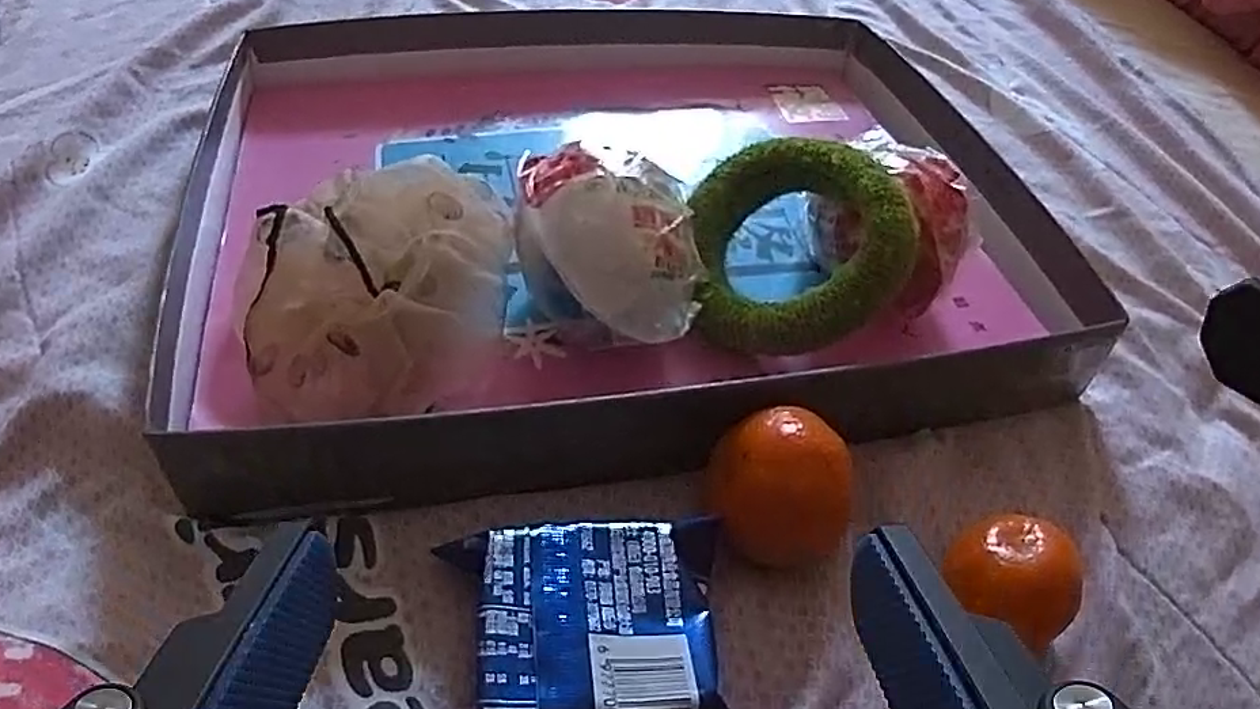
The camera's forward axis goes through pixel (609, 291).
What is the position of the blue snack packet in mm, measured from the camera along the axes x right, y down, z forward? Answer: [-1, 64, 169]
